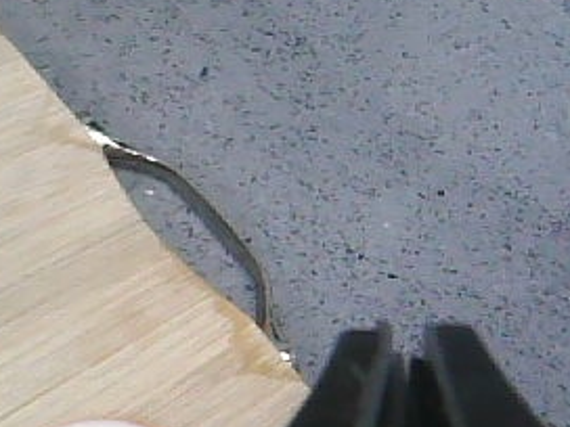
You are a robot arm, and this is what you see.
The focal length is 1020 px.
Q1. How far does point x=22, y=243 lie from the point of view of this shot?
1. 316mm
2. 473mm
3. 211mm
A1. 1.

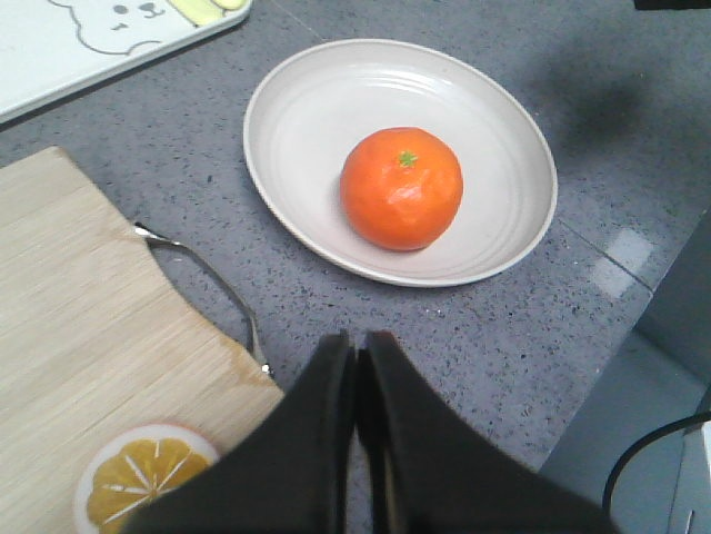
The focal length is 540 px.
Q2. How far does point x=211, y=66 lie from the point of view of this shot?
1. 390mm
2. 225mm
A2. 1.

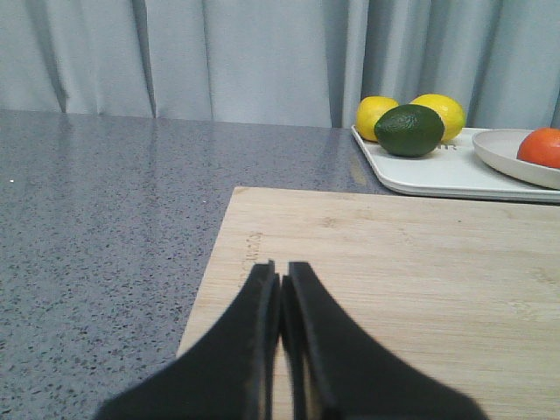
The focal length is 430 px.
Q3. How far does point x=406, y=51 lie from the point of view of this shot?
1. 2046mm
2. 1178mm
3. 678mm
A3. 3.

